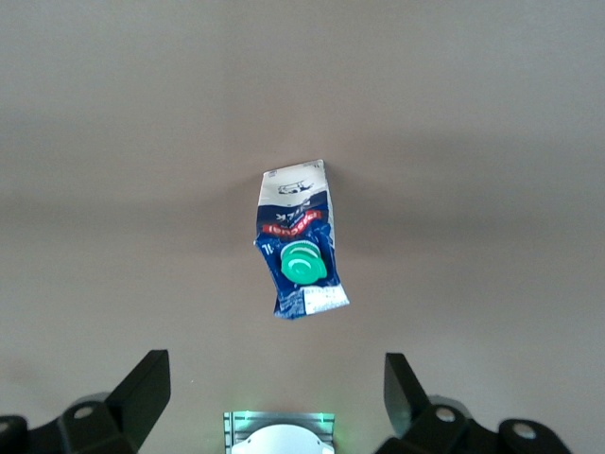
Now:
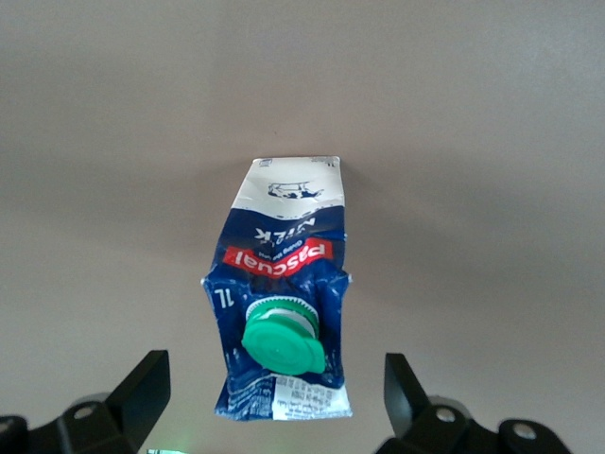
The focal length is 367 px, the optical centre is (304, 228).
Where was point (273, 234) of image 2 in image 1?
[287, 215]
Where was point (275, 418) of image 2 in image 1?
[308, 313]
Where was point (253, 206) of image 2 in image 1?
[271, 202]
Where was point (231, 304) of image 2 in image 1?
[271, 251]
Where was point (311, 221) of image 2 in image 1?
[308, 203]
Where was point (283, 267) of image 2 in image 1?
[295, 230]
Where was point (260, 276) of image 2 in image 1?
[284, 236]
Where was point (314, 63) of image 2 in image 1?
[292, 101]
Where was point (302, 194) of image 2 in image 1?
[301, 189]
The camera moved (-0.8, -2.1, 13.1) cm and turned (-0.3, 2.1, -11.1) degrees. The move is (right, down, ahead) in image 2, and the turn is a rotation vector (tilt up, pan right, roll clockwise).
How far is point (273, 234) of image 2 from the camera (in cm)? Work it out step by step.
Match in image 1: (287, 215)
Lens distortion: small
With the camera's turn undone = (287, 215) rotated by (0.3, -2.1, 11.1) degrees = (277, 209)
Shift in y = 209 - 234 = -25 px
Pixels from centre = 209 - 228 = -19 px
Depth = (focal length * move down - pixels from centre * move ahead) / shift = (367 * (-2.1) - (-19) * 13.1) / (-25) = (-770.7 - (-248.9)) / (-25) = -521.8 / (-25) = 20.9 cm
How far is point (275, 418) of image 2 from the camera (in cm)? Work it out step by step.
Match in image 1: (308, 313)
Lens distortion: small
With the camera's turn undone = (308, 313) rotated by (0.3, -2.1, 11.1) degrees = (278, 309)
Shift in y = 309 - 418 = -109 px
Pixels from centre = 309 - 228 = 81 px
Depth = (focal length * move down - pixels from centre * move ahead) / shift = (367 * (-2.1) - 81 * 13.1) / (-109) = (-770.7 - 1061.1) / (-109) = -1831.8 / (-109) = 16.8 cm
